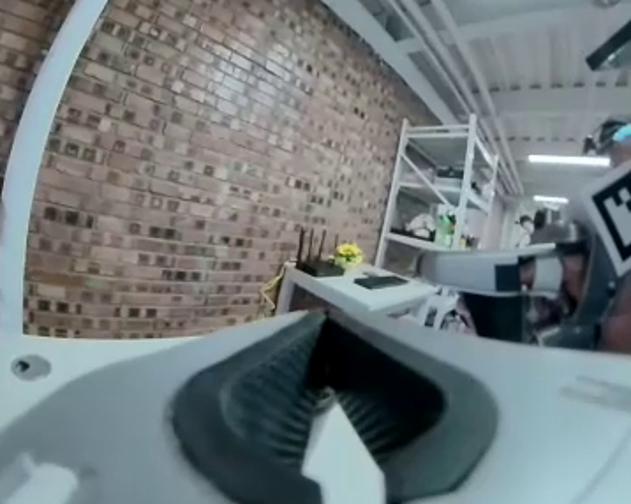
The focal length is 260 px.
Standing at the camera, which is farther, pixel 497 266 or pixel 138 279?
pixel 138 279

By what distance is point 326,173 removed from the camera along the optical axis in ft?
5.09

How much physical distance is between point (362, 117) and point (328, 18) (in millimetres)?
694

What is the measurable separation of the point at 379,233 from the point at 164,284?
1585 mm

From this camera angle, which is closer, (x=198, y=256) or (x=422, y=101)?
(x=198, y=256)

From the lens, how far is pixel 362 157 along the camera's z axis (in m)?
1.74

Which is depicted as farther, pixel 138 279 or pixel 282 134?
pixel 282 134

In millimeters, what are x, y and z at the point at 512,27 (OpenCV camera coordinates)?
(1366, -1401, 1113)

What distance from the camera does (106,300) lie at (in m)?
0.93

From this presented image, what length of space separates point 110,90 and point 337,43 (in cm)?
132.2

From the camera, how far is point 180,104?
89.0cm

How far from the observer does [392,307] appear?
123.8cm

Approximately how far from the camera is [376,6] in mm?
1612

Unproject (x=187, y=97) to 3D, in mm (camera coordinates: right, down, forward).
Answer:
(-537, -612, 897)

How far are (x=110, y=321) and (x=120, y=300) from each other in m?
0.10

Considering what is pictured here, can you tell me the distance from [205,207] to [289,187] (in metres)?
0.48

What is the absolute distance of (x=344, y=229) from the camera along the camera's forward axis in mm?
1801

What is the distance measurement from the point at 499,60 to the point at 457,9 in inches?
42.97

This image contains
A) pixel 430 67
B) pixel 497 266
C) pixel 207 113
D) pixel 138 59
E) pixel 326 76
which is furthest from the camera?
pixel 430 67

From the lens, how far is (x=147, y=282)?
103.2 centimetres

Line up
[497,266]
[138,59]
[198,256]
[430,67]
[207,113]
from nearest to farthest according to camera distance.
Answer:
[497,266] < [138,59] < [207,113] < [198,256] < [430,67]

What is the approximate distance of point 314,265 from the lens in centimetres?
140.6

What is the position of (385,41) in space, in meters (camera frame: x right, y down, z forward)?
(0.558, -1.576, 1.571)
